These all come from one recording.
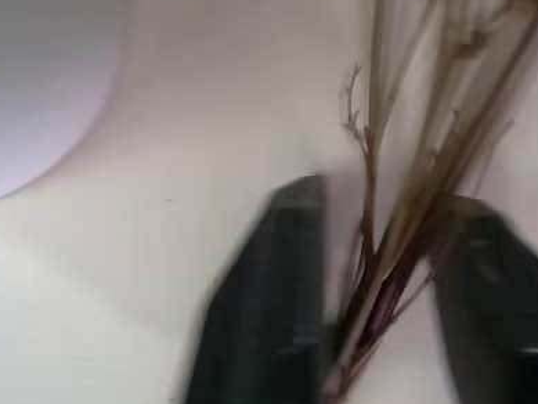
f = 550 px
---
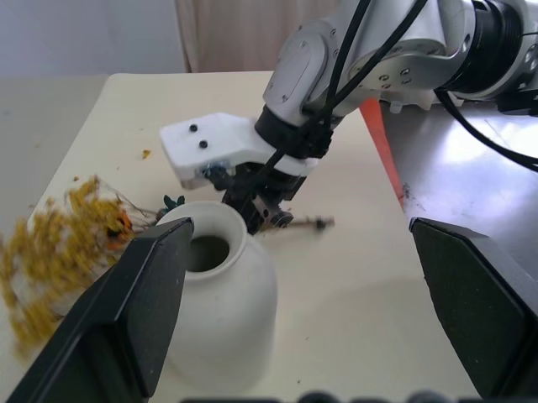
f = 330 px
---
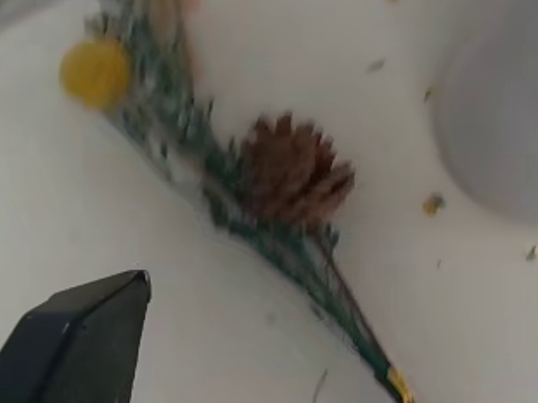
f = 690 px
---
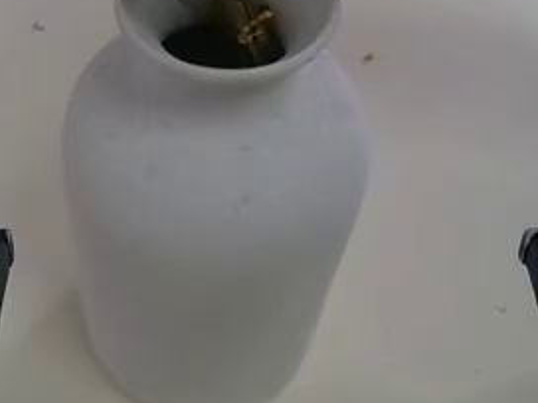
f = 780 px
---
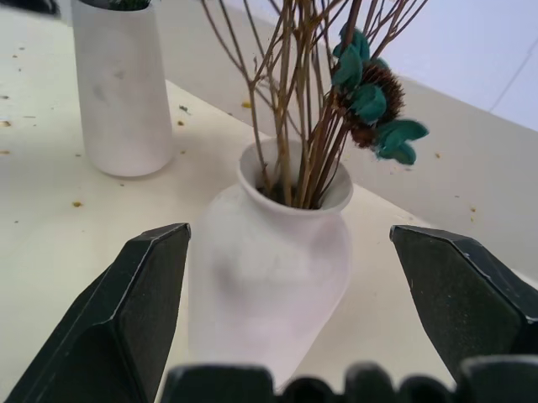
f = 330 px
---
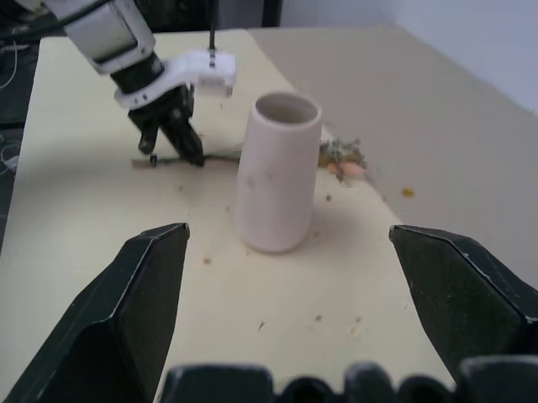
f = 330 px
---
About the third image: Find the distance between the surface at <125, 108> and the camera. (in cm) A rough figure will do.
26 centimetres

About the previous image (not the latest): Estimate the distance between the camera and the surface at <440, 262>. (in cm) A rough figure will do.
8 centimetres

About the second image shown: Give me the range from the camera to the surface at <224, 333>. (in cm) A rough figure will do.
16 centimetres

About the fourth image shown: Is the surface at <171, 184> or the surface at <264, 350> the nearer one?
the surface at <171, 184>

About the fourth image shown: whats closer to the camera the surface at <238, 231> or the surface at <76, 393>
the surface at <238, 231>

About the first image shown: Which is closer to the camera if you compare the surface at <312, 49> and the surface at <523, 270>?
the surface at <523, 270>

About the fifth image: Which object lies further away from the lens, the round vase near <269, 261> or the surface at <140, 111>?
the surface at <140, 111>

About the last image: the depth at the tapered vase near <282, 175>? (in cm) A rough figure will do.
27 centimetres

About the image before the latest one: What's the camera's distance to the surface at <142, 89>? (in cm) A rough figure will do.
26 centimetres

